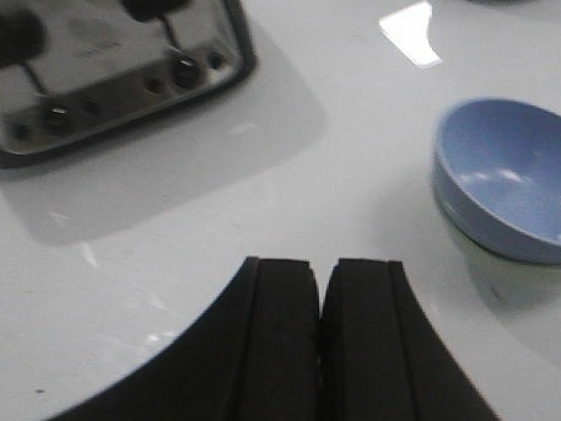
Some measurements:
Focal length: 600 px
Prompt: I'd like the distance from the camera to the surface at (206,44).
Response: Roughly 53.1cm.

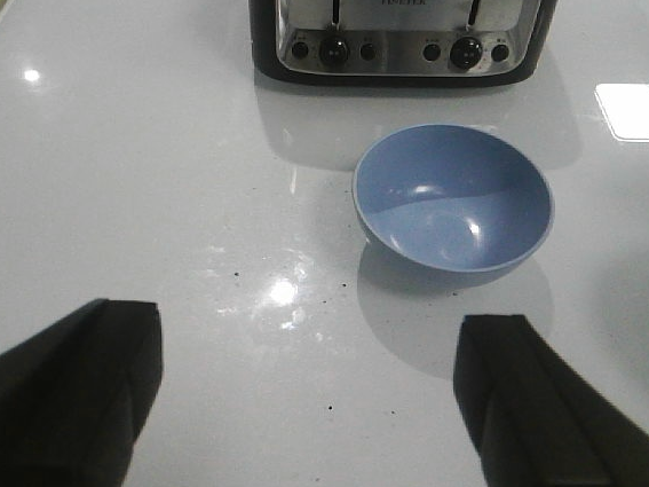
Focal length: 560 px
Prompt: I'd like the distance from the camera to the surface at (254,42).
Response: Roughly 50.1cm.

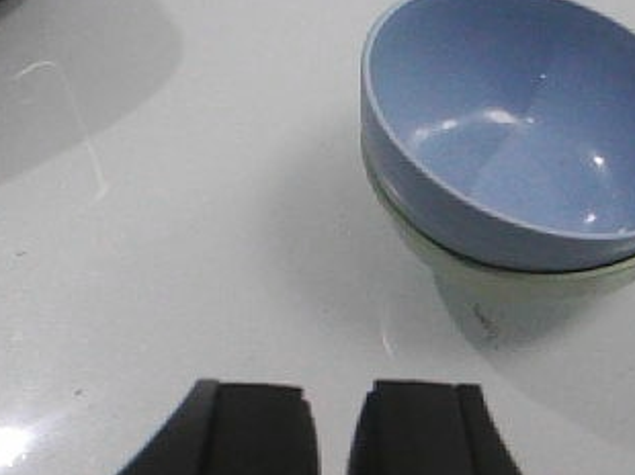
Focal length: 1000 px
Prompt: I'd like the distance from the camera to the surface at (216,263).
Response: Roughly 42.8cm.

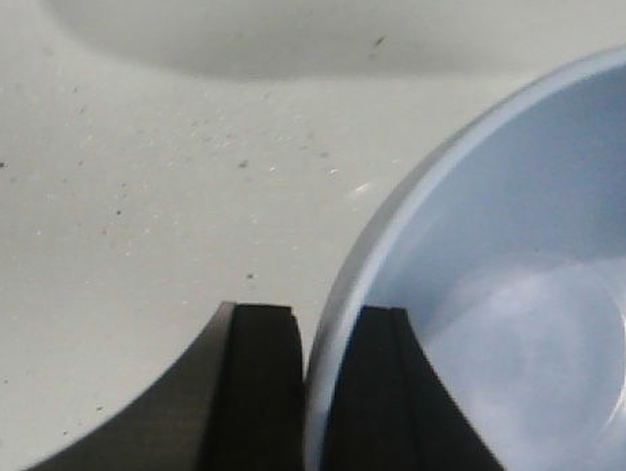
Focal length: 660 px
Prompt: I'd like the distance from the camera to the surface at (344,368).
Response: Roughly 9.8cm.

